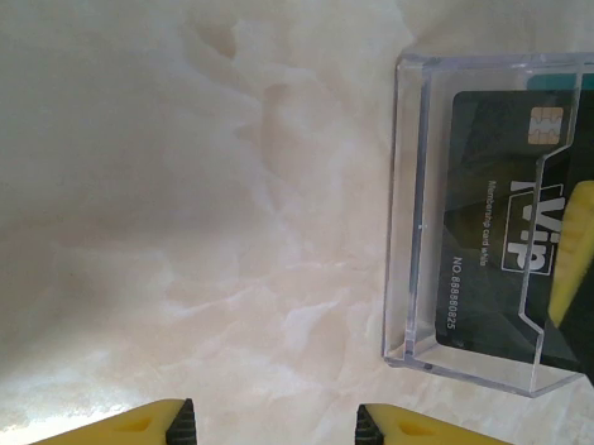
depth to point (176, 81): 11.0 cm
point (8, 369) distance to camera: 9.6 cm
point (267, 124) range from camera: 12.8 cm
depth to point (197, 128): 11.5 cm
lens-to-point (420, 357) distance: 18.7 cm
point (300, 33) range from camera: 12.9 cm
